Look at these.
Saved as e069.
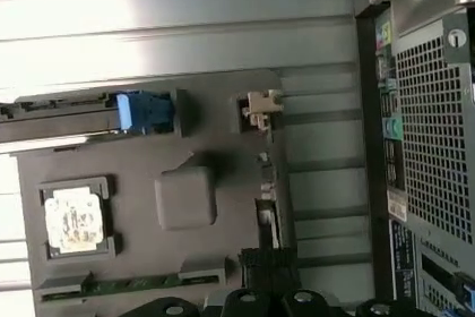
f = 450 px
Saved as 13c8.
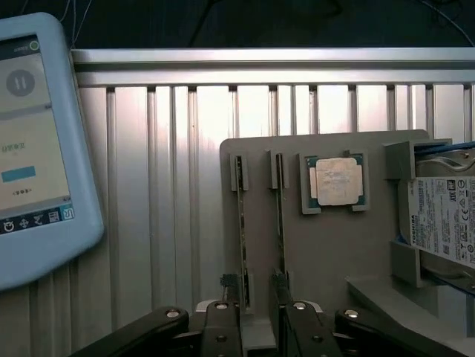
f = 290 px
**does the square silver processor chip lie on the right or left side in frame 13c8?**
Right

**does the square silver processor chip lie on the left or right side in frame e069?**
Left

